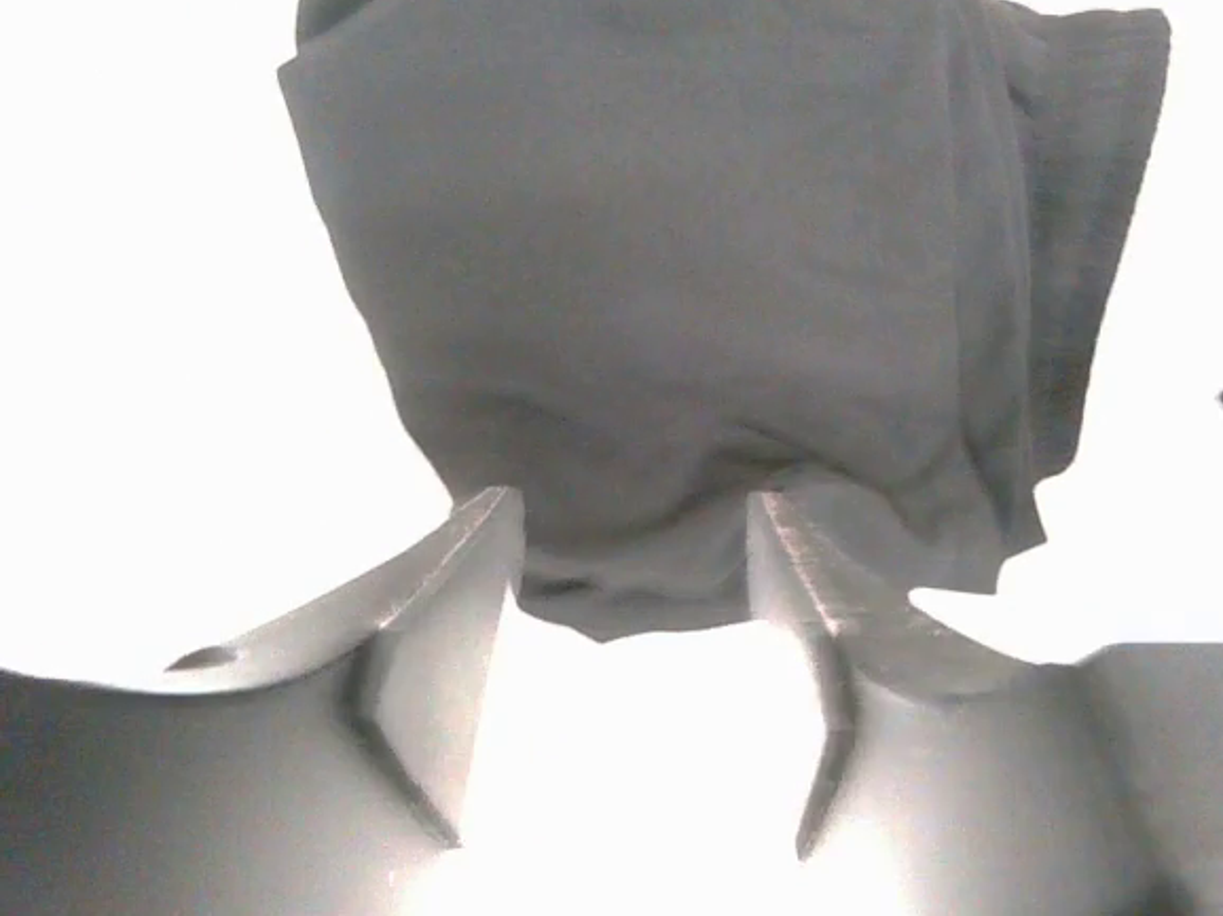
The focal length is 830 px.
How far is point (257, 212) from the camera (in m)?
0.268
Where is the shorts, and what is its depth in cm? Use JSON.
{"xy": [699, 240], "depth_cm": 25.5}
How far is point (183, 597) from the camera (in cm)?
31.7
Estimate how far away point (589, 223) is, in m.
0.249
